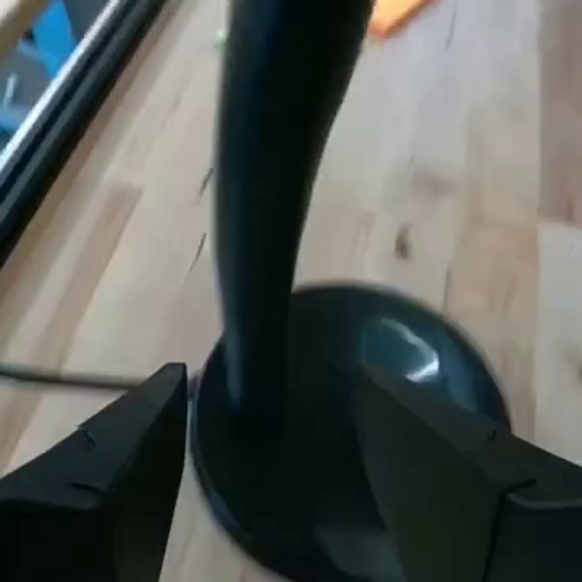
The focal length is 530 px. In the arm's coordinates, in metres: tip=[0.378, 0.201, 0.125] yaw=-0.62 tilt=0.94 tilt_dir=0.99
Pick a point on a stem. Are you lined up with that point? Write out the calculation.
Stem: pixel (265, 210)
Spot straight below the gripper: (275, 495)
Error right in the picture ≈ -0.002 m
Error up in the picture ≈ 0.022 m
Picture right, in the arm's axes = (cos(yaw), sin(yaw)) = (cos(-0.62), sin(-0.62)) = (0.814, -0.581)
Picture up, in the arm's axes = (-sin(yaw), cos(yaw)) = (0.581, 0.814)
Move = error right × picture right + error up × picture up = -0.002 × (0.814, -0.581) + 0.022 × (0.581, 0.814) = (0.011, 0.019) m
Target = tip + move = (0.378, 0.201) + (0.011, 0.019) = (0.389, 0.220) m
Length of the move = √(0.011² + 0.019²) = 0.022 m
Lined up (within 0.02 m)? 0.022 ≥ 0.02, so no
